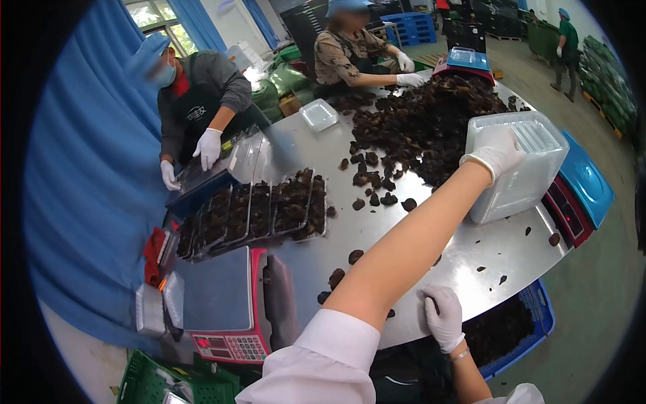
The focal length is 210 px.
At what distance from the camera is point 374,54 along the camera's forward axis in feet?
3.18

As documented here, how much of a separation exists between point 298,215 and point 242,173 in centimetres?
38.3

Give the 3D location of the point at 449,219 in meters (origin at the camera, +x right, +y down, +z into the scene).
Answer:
(0.120, 0.016, 0.201)

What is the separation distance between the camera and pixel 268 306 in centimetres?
48.8

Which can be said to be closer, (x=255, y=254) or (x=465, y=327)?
(x=255, y=254)

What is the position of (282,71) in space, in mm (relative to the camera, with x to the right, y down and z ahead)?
(-763, -1853, 2360)

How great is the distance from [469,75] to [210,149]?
1242 millimetres

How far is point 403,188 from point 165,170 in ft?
3.34

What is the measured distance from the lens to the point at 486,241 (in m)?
0.40

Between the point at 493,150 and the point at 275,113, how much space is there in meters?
2.28

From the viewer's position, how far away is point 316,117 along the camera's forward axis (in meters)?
0.88

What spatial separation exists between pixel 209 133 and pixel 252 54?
9.502ft

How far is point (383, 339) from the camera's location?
0.36m

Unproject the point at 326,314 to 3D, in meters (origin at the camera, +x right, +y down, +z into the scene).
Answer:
(-0.011, 0.106, 0.180)

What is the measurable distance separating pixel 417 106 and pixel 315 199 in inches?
17.63

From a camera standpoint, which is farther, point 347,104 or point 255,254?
point 347,104

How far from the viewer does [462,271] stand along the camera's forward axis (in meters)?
0.38

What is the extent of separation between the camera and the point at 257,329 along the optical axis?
15.38 inches

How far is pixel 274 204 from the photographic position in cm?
63.0

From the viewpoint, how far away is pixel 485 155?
0.677ft
